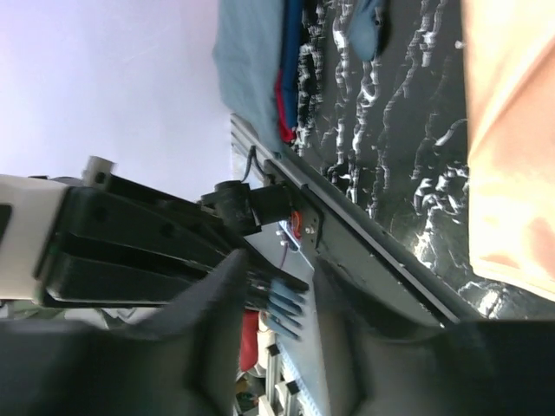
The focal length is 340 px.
**Question:** What's nearer the camera in this picture, point (263, 71) or point (472, 43)?
**Answer:** Comparing point (263, 71) and point (472, 43), the smaller distance from the camera belongs to point (472, 43).

**Question:** Range to point (42, 286)? A rough figure will do.
**Answer:** The depth of point (42, 286) is 160 mm.

**Question:** How far away does point (48, 32) sit from the point where this was shot? A rough figure will do.
**Answer:** From the viewpoint of this photo, point (48, 32) is 555 mm away.

**Question:** In terms of distance from the camera, does point (56, 141) exceed point (69, 256)? Return a boolean.
**Answer:** True

